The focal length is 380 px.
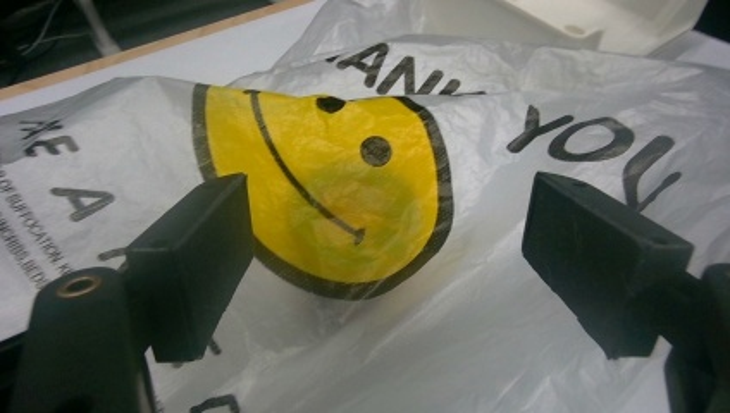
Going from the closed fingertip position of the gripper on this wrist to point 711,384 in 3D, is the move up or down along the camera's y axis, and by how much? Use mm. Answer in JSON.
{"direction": "down", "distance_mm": 26}

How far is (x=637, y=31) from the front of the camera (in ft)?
1.460

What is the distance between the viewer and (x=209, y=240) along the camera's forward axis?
0.257ft

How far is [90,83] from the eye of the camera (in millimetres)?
329

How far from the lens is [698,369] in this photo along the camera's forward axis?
61 mm

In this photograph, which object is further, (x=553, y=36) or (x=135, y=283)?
(x=553, y=36)

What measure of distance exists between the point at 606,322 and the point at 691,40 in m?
0.558

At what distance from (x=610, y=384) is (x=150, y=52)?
457 millimetres

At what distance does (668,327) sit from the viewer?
6.7 cm

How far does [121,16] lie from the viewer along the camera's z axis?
5.336ft

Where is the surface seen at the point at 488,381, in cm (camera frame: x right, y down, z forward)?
(6.5, 9.2, 19.6)

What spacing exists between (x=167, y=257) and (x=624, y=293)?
0.086m

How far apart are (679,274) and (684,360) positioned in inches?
0.62

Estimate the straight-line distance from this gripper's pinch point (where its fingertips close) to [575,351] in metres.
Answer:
0.165

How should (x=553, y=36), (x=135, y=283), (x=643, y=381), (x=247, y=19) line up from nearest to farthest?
1. (x=135, y=283)
2. (x=643, y=381)
3. (x=553, y=36)
4. (x=247, y=19)

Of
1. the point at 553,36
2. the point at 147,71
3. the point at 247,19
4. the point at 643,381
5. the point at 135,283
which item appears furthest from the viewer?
the point at 247,19

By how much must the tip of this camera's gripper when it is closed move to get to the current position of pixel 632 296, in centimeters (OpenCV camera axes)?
(4.1, 1.5, -4.1)

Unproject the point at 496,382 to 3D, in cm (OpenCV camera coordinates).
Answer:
(6.9, 9.3, 19.6)

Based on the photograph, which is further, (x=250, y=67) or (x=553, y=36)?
(x=250, y=67)

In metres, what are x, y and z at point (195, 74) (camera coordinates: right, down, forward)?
(-0.158, -0.123, 0.345)

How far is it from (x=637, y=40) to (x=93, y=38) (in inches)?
67.68

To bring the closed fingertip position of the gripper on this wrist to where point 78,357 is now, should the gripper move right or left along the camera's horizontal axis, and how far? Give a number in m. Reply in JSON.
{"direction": "left", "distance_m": 0.048}

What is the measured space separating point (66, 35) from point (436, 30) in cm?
177.7

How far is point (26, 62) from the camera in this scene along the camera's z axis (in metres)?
1.398

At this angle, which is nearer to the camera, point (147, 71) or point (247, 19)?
point (147, 71)

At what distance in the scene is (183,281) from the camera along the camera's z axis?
0.227 ft

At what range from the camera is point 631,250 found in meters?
0.070
